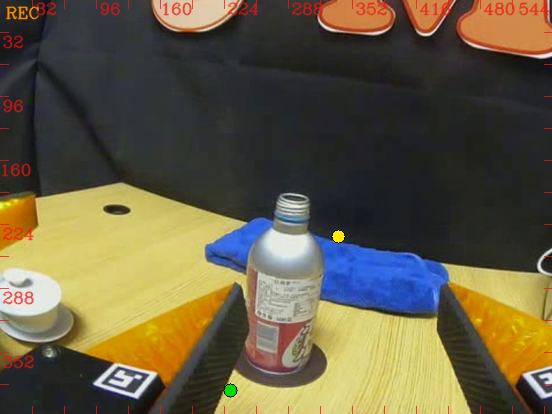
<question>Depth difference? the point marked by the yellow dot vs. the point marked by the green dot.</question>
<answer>Something like 0.296 meters.</answer>
